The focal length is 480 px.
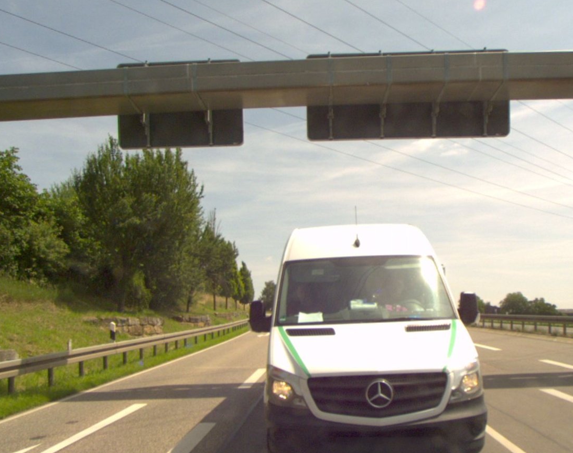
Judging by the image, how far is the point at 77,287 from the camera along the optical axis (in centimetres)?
2256

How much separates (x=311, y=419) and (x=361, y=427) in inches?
15.6

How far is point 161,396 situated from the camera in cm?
940

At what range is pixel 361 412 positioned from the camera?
330 cm

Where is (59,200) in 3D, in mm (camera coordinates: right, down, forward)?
(-12022, -1194, 27205)

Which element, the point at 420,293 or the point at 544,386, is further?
the point at 544,386

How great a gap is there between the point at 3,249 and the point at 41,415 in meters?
11.7

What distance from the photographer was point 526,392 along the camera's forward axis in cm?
800

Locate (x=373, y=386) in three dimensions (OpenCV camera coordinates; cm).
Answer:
(67, 121, 346)

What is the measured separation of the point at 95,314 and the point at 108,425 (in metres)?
14.4

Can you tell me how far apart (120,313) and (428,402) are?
20.9 metres

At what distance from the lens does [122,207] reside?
67.0ft

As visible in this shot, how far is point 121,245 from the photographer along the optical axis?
75.8 ft

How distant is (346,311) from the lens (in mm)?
5665

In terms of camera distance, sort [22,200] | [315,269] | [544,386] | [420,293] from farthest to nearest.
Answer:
[22,200] → [544,386] → [420,293] → [315,269]

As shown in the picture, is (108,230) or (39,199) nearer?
(39,199)

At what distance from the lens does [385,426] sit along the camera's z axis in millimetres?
3342

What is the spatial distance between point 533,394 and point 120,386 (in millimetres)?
8913

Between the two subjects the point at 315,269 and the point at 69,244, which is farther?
the point at 69,244

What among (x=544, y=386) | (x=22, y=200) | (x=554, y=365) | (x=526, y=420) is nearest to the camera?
(x=526, y=420)

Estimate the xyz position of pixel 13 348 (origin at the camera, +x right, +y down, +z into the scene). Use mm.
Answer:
(-7249, 3294, 12958)

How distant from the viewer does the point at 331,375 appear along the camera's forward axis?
3.66 metres

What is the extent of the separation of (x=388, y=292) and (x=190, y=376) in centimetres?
825
